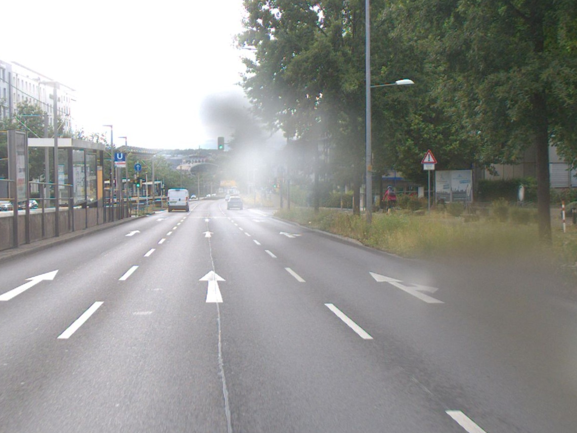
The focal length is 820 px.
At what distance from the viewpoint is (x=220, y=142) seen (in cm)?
6624

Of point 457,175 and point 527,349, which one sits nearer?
point 527,349

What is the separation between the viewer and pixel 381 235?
25680 mm

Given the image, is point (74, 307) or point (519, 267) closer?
point (74, 307)

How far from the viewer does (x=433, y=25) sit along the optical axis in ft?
52.7

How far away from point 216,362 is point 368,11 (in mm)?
28322

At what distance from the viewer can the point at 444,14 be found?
51.4 feet

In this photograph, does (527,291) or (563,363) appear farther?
(527,291)

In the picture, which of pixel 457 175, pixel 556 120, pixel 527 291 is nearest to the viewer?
pixel 527 291

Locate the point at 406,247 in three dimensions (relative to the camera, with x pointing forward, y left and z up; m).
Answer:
(22.69, -3.21, -0.79)

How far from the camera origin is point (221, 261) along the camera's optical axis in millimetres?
18831

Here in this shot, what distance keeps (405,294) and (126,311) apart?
181 inches

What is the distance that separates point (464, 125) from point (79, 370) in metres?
11.9

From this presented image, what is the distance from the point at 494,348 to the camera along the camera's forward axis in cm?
862

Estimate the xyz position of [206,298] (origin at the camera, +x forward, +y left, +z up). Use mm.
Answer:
(12112, 1216, -1161)

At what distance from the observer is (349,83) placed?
30.9 m

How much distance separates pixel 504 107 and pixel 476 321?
623 cm

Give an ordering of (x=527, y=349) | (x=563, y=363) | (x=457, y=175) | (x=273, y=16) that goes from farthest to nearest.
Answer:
1. (x=457, y=175)
2. (x=273, y=16)
3. (x=527, y=349)
4. (x=563, y=363)

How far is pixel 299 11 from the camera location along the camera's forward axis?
34851 mm

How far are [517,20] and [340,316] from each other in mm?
7957

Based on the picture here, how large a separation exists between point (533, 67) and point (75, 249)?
13579mm

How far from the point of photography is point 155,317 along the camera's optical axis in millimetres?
10189

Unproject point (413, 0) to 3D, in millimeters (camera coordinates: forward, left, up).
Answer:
(16843, -2558, 4226)
